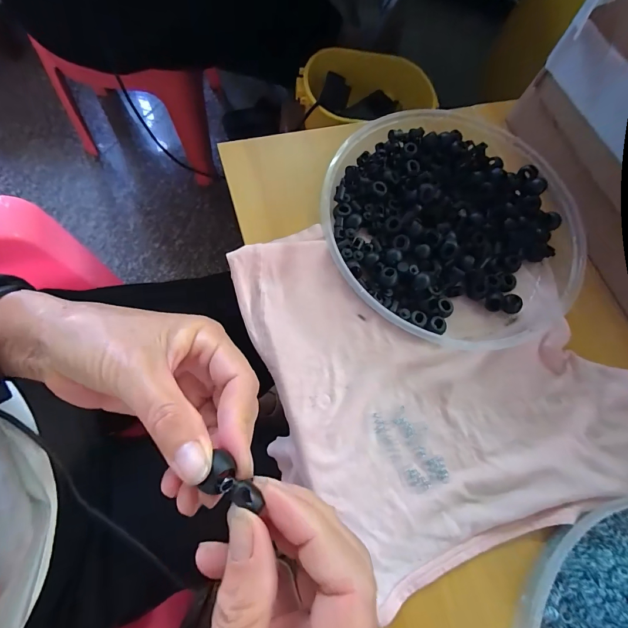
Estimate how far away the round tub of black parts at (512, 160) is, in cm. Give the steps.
Edges: (321, 227), (584, 227)
Real size ≈ 24.3 cm
Size in pixels = 584 - 321 = 263 px
Focal length ≈ 340 px
Depth = focal length * real size / size in pixels = 340 * 24.3 / 263 = 31.4 cm
